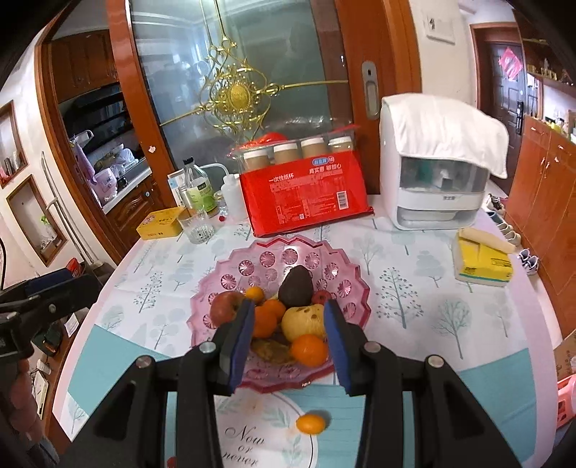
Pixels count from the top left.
I want the one farther from the camera, the point at (x=316, y=177) or the point at (x=396, y=147). -> The point at (x=316, y=177)
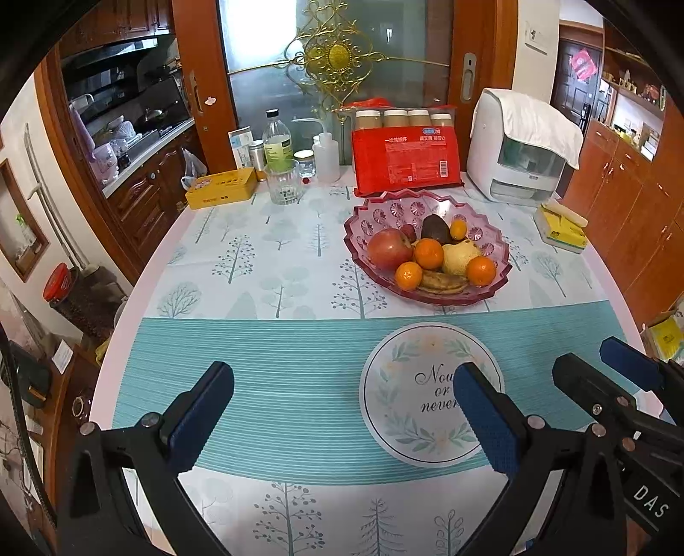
I want the one farther from the camera, the point at (x=479, y=344) or the point at (x=525, y=202). -> The point at (x=525, y=202)
